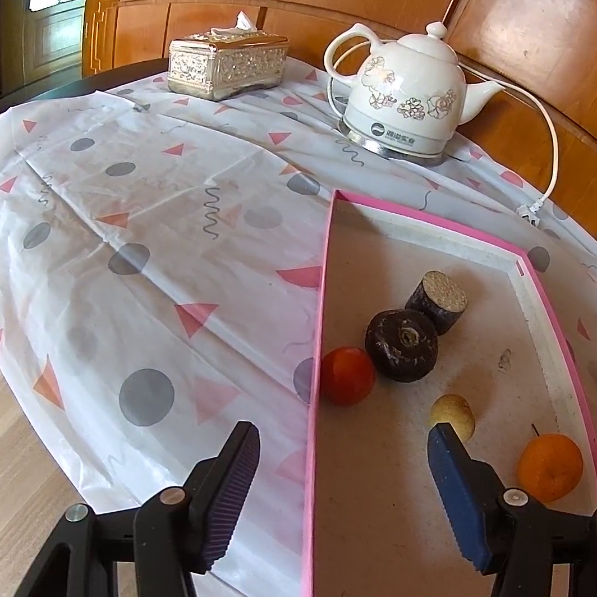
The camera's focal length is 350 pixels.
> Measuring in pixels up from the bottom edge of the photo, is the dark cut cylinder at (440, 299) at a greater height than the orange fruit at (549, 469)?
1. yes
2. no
1. yes
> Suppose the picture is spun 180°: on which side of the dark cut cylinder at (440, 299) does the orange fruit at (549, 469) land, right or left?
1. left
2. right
1. left
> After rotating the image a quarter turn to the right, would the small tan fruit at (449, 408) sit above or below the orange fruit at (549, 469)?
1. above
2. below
1. above
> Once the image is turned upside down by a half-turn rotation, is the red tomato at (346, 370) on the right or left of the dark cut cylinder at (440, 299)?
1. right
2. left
1. right
